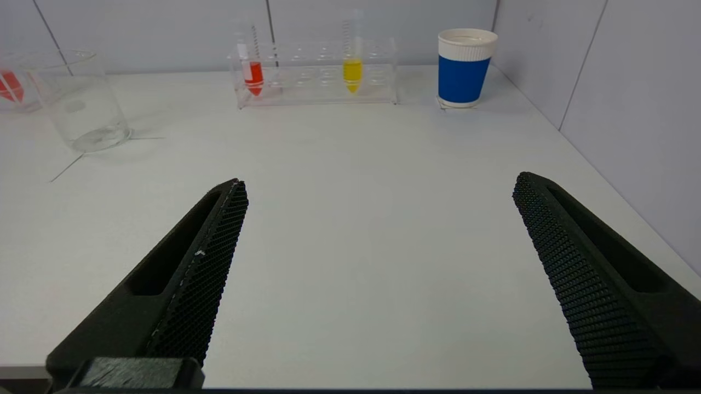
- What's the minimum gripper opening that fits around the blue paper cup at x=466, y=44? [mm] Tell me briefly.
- The blue paper cup at x=466, y=44 is roughly 62 millimetres across.
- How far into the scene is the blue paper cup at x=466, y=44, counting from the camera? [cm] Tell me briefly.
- The blue paper cup at x=466, y=44 appears at a camera distance of 44.3 centimetres.
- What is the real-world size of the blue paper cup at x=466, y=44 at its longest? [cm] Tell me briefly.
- Tip to tip, the blue paper cup at x=466, y=44 measures about 10.8 centimetres.
